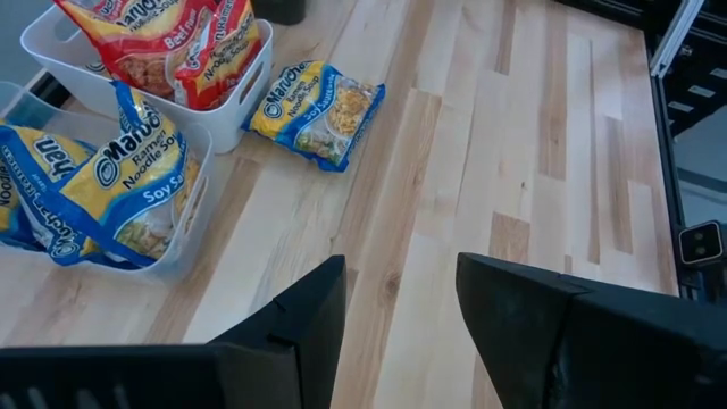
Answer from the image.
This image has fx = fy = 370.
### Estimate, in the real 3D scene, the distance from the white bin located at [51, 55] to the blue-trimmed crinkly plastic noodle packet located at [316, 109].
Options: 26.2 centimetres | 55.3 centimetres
26.2 centimetres

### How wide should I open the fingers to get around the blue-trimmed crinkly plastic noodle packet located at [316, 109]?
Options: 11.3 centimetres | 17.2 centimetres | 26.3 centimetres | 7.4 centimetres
11.3 centimetres

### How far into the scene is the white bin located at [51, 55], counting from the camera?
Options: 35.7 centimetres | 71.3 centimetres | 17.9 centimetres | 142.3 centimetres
35.7 centimetres

